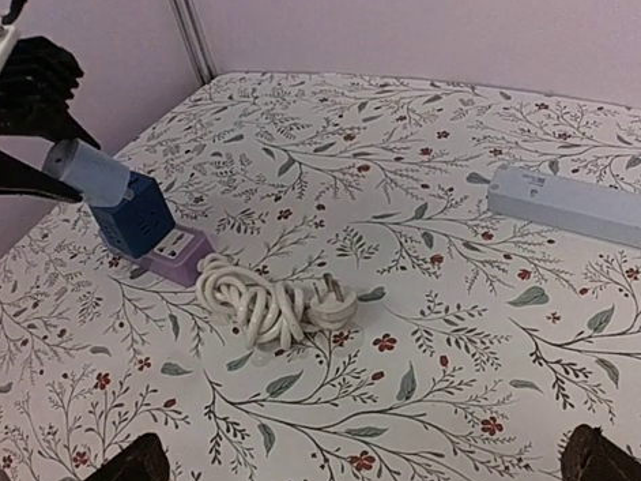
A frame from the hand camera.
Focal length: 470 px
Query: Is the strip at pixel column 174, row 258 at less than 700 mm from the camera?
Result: Yes.
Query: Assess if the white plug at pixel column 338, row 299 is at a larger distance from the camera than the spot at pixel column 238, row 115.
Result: No.
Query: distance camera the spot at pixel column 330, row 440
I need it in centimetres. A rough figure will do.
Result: About 30 cm.
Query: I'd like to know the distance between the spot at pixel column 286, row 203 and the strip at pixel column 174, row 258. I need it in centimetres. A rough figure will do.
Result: About 14 cm.
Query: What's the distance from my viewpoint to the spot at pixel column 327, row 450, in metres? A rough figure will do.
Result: About 0.29 m.
